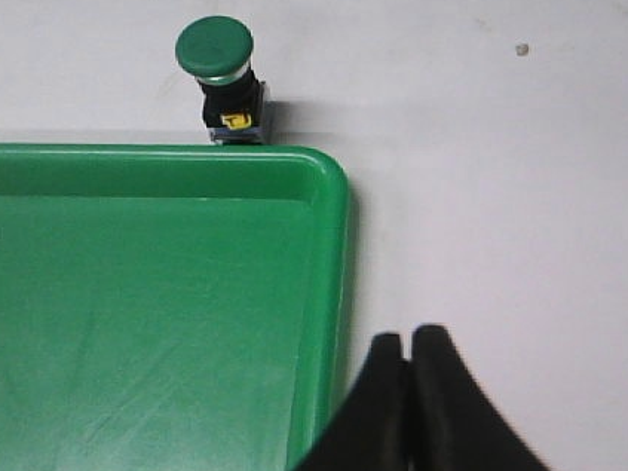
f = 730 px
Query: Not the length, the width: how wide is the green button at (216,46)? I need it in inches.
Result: About 1.5 in
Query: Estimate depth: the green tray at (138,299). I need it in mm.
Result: About 375 mm
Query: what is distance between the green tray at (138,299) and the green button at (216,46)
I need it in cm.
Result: About 13.4 cm
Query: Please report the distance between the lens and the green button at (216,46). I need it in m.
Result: About 0.362 m
